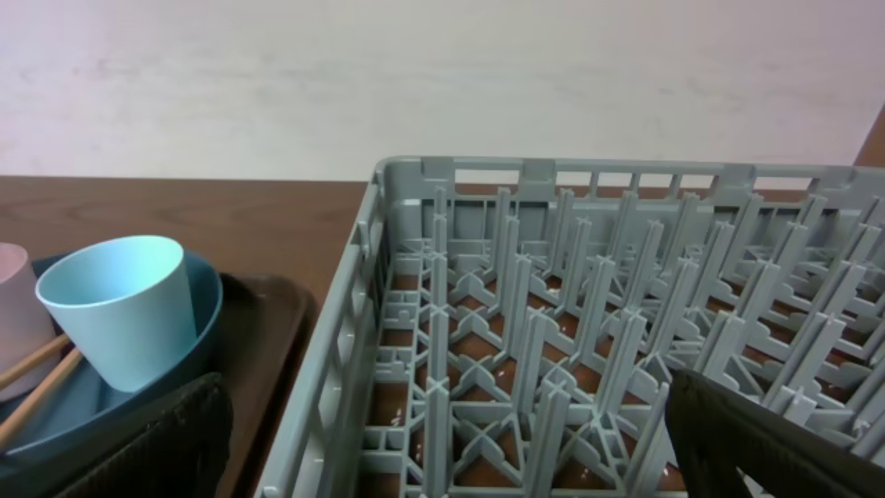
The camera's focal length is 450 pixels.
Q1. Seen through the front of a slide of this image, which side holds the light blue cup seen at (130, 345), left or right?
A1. Left.

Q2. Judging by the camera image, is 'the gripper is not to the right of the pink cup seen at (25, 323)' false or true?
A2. False.

